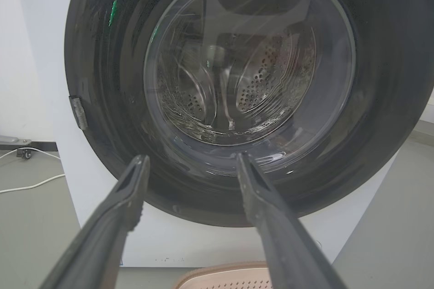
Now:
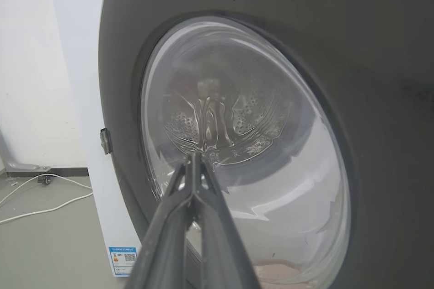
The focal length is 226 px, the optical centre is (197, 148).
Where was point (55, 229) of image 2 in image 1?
[31, 209]
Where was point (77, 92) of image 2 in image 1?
[37, 42]
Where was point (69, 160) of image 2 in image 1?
[52, 134]
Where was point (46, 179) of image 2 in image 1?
[26, 153]
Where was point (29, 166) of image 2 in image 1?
[8, 138]
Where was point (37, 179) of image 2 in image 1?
[16, 152]
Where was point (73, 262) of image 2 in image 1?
[49, 247]
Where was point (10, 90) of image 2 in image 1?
out of view
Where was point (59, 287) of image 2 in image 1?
[31, 276]
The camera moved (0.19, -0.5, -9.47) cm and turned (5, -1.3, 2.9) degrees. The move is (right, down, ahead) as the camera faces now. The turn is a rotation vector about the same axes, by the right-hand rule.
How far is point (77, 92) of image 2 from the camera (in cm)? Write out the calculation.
In image 1: (37, 42)
Lens distortion: too large to triangulate
Depth: about 40.7 cm
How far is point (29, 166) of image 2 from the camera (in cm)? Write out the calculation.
In image 1: (8, 138)
Lens distortion: too large to triangulate
Depth: about 112.0 cm
